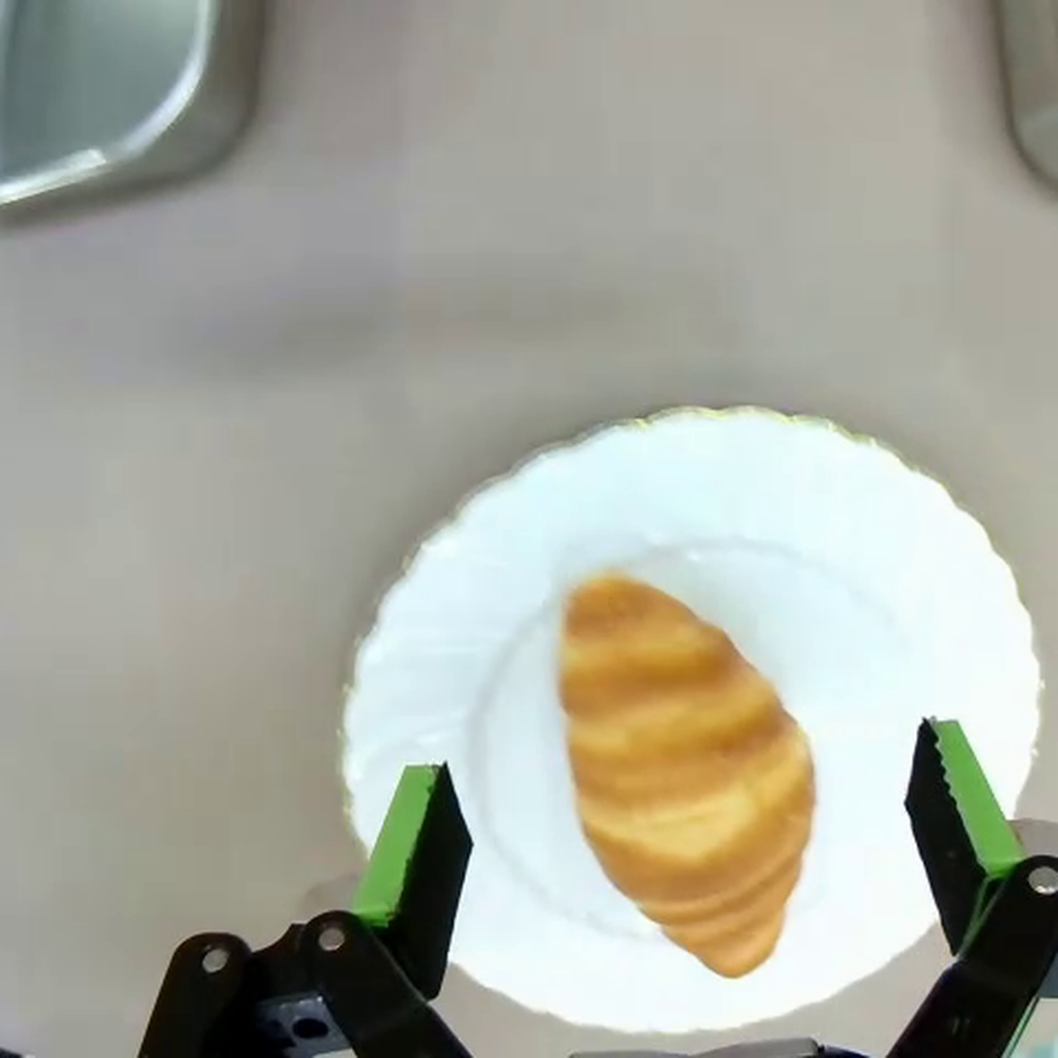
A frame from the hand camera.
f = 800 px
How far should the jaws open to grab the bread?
Approx. 6.8 centimeters.
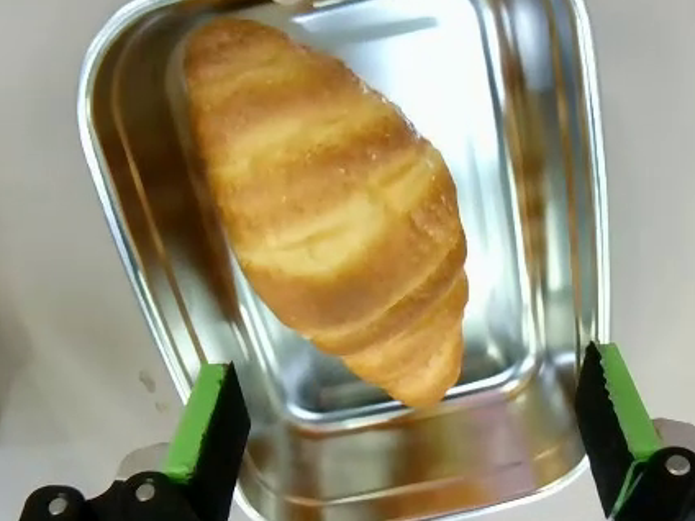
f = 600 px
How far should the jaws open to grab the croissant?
Approx. 6.4 centimeters.
